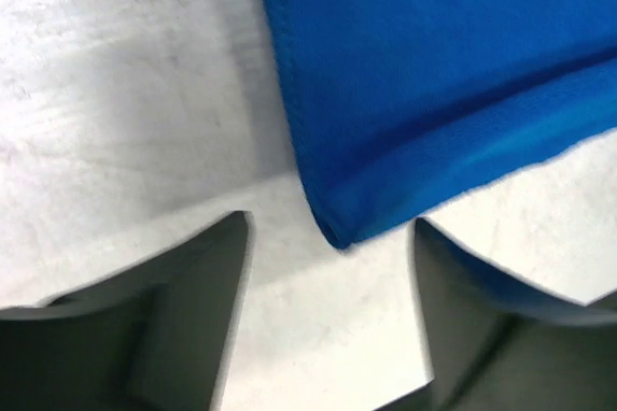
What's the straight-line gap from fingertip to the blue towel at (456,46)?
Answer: Approx. 3.4 inches.
